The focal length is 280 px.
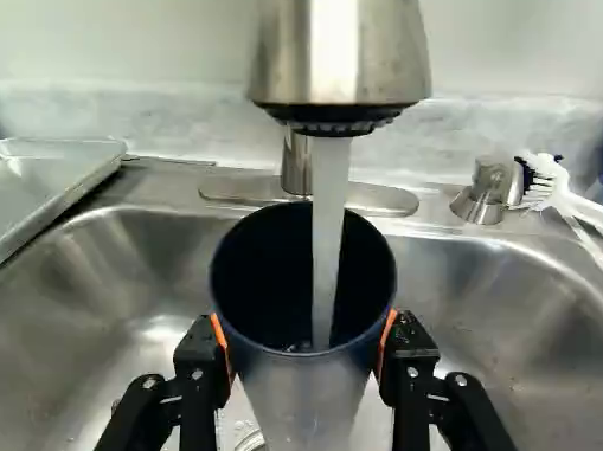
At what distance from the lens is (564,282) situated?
0.25m

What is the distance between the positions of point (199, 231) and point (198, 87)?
0.621 ft

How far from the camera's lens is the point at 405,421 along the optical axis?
0.313ft

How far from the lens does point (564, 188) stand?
289 millimetres

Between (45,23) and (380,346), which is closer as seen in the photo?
(380,346)

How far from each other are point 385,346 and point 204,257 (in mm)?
291

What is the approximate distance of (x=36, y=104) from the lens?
417 mm

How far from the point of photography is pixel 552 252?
27.0 centimetres

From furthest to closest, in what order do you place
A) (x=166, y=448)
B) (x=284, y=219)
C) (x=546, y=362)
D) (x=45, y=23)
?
(x=45, y=23), (x=166, y=448), (x=546, y=362), (x=284, y=219)

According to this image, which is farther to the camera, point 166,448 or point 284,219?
point 166,448

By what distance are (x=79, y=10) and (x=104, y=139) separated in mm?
154

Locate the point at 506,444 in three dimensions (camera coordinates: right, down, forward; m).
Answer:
(0.069, 0.074, 0.087)

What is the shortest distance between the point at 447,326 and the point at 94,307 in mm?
454

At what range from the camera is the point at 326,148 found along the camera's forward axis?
8.8cm

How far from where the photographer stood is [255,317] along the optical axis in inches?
6.30

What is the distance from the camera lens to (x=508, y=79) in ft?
1.11

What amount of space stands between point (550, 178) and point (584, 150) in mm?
97

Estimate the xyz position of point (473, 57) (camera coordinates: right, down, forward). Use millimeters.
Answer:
(192, -187, 330)

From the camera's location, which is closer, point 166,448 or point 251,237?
point 251,237

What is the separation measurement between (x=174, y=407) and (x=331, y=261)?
0.284ft

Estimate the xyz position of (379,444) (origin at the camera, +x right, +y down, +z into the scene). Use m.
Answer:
(0.094, 0.265, 0.318)

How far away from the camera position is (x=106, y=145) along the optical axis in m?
0.40

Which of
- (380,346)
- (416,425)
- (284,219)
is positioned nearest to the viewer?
(416,425)
